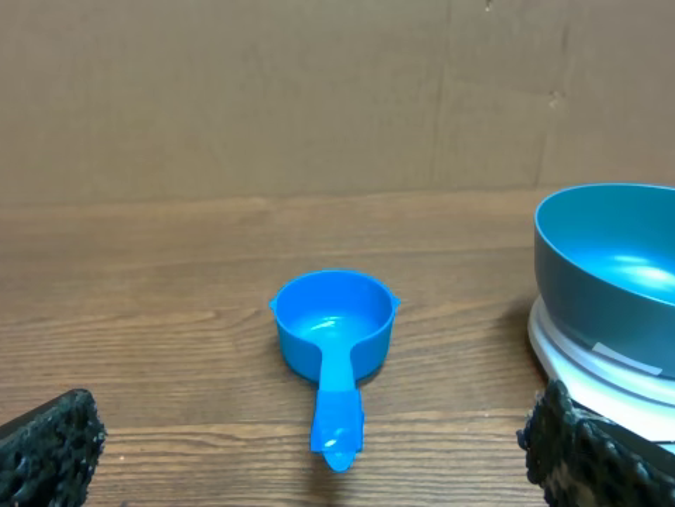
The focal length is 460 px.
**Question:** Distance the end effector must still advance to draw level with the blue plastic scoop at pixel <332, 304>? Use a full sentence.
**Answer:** The forward distance from the fingertips along the gripper's pointing direction to the blue plastic scoop at pixel <332, 304> is 24.6 centimeters.

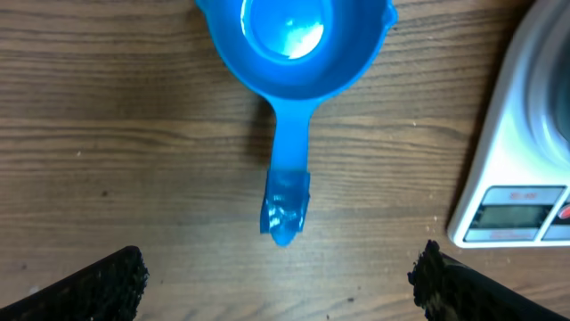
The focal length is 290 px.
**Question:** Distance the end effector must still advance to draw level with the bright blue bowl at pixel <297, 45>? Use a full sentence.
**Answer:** The forward distance from the fingertips along the gripper's pointing direction to the bright blue bowl at pixel <297, 45> is 12.4 centimeters.

